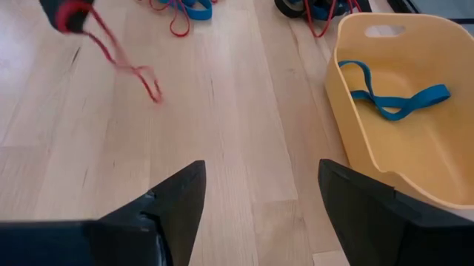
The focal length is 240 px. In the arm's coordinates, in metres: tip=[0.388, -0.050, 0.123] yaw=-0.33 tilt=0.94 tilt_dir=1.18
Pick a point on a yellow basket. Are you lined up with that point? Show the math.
Yellow basket: at (400, 140)
Where the gripper would land, going straight down: (235, 229)
Error right in the image ≈ 0.186 m
Error up in the image ≈ 0.096 m
Image right, in the arm's axes = (cos(yaw), sin(yaw)) = (cos(-0.33), sin(-0.33)) = (0.946, -0.324)
Image up, in the arm's axes = (-sin(yaw), cos(yaw)) = (0.324, 0.946)
Move = error right × image right + error up × image up = 0.186 × (0.946, -0.324) + 0.096 × (0.324, 0.946) = (0.207, 0.031) m
Target = tip + move = (0.388, -0.050) + (0.207, 0.031) = (0.595, -0.019) m
Length of the move = √(0.207² + 0.031²) = 0.209 m
Lined up (within 0.02 m)? 0.209 ≥ 0.02, so no
